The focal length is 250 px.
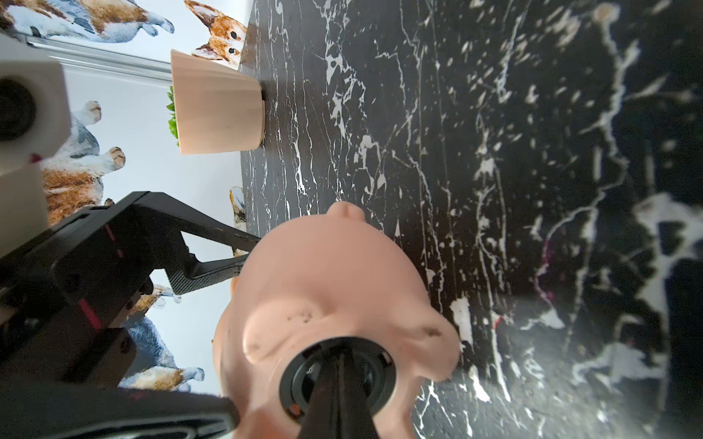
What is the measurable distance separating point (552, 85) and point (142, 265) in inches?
8.31

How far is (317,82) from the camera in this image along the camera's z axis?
233mm

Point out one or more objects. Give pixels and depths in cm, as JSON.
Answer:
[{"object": "peach plant pot", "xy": [217, 105], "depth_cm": 34.5}, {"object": "round black plug", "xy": [297, 377], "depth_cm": 8.1}]

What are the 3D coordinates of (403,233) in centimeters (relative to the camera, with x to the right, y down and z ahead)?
(3.7, 0.7, 14.9)

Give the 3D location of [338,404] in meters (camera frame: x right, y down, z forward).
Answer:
(-0.001, 0.043, 0.062)

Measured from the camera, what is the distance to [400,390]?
8.9cm

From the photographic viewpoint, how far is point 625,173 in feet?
0.233

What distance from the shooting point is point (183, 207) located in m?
0.141

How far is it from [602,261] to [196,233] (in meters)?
0.176

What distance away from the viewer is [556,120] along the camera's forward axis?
0.084 metres

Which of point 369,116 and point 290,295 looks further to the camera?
point 369,116

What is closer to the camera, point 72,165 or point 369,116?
point 369,116

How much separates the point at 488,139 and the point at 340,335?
0.309 feet

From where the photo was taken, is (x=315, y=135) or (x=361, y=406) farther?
(x=315, y=135)

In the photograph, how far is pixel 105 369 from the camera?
111 millimetres

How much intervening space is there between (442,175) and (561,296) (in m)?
0.065

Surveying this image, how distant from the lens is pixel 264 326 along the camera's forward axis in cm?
7.6

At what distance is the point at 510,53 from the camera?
94 millimetres
